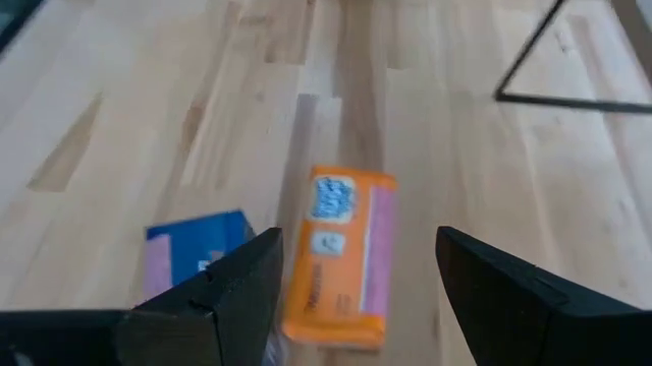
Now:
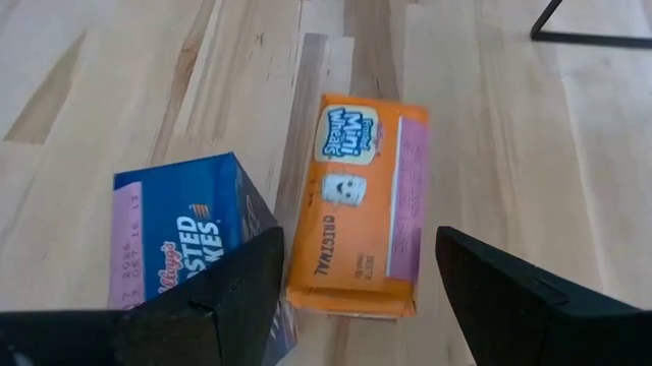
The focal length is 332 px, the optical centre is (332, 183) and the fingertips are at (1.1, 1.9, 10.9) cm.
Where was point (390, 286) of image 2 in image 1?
[363, 319]
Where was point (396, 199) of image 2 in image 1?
[369, 252]
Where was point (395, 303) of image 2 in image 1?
[368, 333]
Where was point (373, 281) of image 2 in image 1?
[349, 316]
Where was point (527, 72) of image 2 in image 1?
[492, 130]
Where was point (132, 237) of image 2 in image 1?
[162, 279]
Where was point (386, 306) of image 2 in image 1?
[360, 335]
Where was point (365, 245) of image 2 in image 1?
[344, 288]
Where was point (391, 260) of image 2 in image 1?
[364, 299]
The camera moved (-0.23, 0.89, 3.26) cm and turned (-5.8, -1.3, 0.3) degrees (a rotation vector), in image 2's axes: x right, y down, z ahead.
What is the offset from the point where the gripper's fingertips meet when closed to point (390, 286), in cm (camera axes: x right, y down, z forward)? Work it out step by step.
In image 1: (363, 319)
Lens distortion: small
Without the rotation = (363, 319) rotated by (5.8, 1.3, -0.3) degrees = (370, 281)
Shift in x = 370 − 390 = -20 px
Pixels from centre = 370 − 332 = 38 px
Depth = (focal length × move right − pixels from centre × move ahead) / shift = (332 × (-0.23) − 38 × 3.26) / (-20) = (-76.36 − 123.88) / (-20) = -200.24 / (-20) = 10.0 cm
Right of the camera = (x − centre x) × depth / focal length = (390 − 332) × 10.0 / 332 = 1.7 cm
Down from the camera = (y − centre y) × depth / focal length = (286 − 183) × 10.0 / 332 = 3.1 cm
Offset = (right, down, depth) − fingertips = (1.7, 3.1, 10.0) − (1.1, 1.9, 10.9) = (0.6, 1.2, -0.9) cm
Between the fingers? yes
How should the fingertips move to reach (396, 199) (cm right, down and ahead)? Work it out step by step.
In image 1: (369, 252)
Lens distortion: small
Without the rotation = (369, 252) rotated by (5.8, 1.3, -0.3) degrees = (376, 217)
Shift in x = 376 − 396 = -20 px
Pixels from centre = 376 − 332 = 44 px
Depth = (focal length × move right − pixels from centre × move ahead) / shift = (332 × (-0.23) − 44 × 3.26) / (-20) = (-76.36 − 143.44) / (-20) = -219.8 / (-20) = 11.0 cm
Right of the camera = (x − centre x) × depth / focal length = (396 − 332) × 11.0 / 332 = 2.1 cm
Down from the camera = (y − centre y) × depth / focal length = (199 − 183) × 11.0 / 332 = 0.5 cm
Offset = (right, down, depth) − fingertips = (2.1, 0.5, 11.0) − (1.1, 1.9, 10.9) = (1.0, -1.4, 0.1) cm
Between the fingers? maybe
